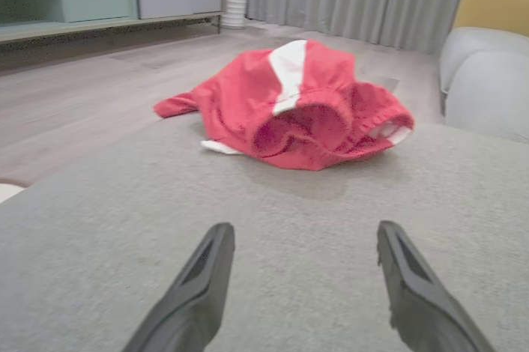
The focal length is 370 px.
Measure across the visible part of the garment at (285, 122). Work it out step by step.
Real size ≈ 11.1 cm
Edge pixels: (270, 49), (296, 169)
Size in pixels = sqrt((296 - 270)^2 + (169 - 49)^2) = 123 px
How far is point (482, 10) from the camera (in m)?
2.50
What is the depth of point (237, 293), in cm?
21.0
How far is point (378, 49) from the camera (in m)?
3.37
